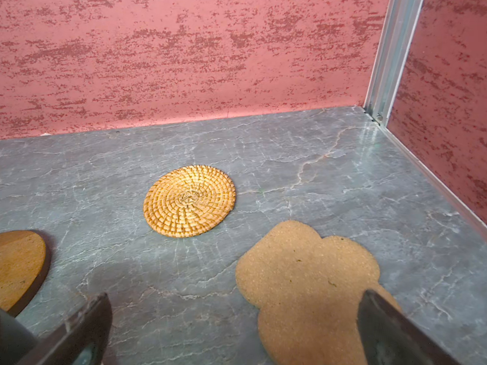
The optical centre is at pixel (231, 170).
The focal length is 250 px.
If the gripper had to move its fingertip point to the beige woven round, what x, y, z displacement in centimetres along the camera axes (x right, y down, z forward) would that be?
(-4.8, -1.2, 19.3)
